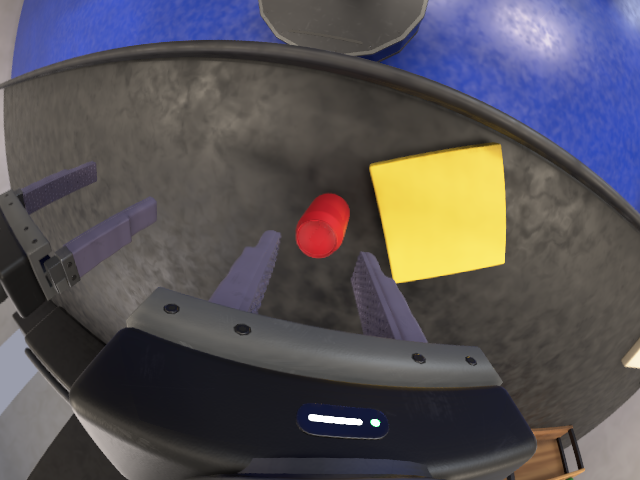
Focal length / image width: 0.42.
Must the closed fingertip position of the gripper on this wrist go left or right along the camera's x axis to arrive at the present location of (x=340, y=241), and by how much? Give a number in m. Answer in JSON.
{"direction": "right", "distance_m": 0.025}

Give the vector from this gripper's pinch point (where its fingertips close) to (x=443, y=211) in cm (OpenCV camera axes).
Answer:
(16.5, -5.0, 14.0)

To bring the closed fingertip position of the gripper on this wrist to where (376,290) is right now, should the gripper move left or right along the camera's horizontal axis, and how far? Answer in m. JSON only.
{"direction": "right", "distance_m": 0.031}

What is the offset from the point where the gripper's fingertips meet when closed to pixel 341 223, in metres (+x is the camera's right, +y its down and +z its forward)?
(0.026, -0.031, 0.117)

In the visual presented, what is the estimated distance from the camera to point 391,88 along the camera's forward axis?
0.293 meters

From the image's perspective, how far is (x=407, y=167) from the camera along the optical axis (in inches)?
12.28

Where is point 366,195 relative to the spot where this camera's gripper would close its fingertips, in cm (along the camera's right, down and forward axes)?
(6.6, -7.4, 17.6)

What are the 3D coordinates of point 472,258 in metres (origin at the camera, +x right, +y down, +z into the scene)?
(0.222, 0.027, 0.344)

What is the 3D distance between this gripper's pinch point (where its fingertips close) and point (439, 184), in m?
0.216

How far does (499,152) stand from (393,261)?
213mm

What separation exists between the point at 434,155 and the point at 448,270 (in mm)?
169

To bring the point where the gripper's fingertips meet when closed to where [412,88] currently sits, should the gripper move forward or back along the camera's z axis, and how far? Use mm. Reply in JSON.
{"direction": "forward", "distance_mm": 56}

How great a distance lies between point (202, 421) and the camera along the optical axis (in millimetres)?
36

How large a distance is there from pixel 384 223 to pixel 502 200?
17.0 cm

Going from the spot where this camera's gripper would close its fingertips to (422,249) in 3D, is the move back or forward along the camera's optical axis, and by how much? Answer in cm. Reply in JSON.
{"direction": "forward", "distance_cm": 17.0}

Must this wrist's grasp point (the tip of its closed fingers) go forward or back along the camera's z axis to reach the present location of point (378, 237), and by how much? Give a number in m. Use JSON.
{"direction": "forward", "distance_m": 0.200}

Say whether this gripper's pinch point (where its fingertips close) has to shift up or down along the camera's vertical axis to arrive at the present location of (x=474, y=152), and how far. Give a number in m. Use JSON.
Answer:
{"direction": "up", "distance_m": 0.122}

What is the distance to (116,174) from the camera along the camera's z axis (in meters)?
0.437

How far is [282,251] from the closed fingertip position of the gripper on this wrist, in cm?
25.2

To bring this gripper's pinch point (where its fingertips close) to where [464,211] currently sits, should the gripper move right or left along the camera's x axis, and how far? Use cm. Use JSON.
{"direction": "right", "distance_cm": 19.5}
